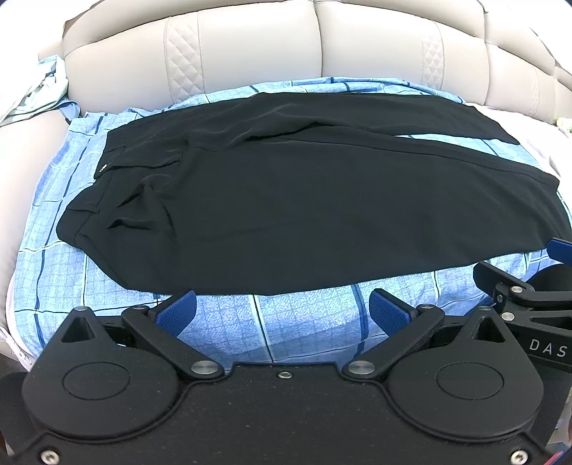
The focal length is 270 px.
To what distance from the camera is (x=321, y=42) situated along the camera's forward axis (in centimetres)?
53.9

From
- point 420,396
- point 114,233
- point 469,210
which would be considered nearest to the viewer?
point 420,396

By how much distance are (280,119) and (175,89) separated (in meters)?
0.31

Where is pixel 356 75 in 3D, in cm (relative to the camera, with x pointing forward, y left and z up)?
(58.4, -18.7, 39.0)

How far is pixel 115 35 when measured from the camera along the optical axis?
415mm

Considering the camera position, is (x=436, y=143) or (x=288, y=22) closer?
(x=436, y=143)

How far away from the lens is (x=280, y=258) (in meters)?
0.27

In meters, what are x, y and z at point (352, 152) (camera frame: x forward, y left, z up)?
(0.362, -0.098, 0.107)

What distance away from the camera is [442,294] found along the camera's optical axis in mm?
267

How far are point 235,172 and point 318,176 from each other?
10.7 cm

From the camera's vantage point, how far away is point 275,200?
310 millimetres

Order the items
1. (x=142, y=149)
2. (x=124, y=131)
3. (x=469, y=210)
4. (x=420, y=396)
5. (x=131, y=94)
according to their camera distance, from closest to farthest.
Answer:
(x=420, y=396) → (x=469, y=210) → (x=142, y=149) → (x=124, y=131) → (x=131, y=94)

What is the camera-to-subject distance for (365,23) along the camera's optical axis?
20.26 inches

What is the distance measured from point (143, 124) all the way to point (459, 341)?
55.2 centimetres

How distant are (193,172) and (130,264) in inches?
5.75

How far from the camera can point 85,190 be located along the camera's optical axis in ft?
0.97

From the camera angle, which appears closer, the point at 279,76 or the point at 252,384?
the point at 252,384

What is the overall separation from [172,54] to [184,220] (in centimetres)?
44.0

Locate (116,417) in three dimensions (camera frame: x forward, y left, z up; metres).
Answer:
(0.036, 0.035, -0.040)

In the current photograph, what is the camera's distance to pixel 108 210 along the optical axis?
28.4 cm

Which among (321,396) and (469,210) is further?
(469,210)

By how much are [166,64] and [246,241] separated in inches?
19.05

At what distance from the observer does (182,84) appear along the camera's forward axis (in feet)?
1.66
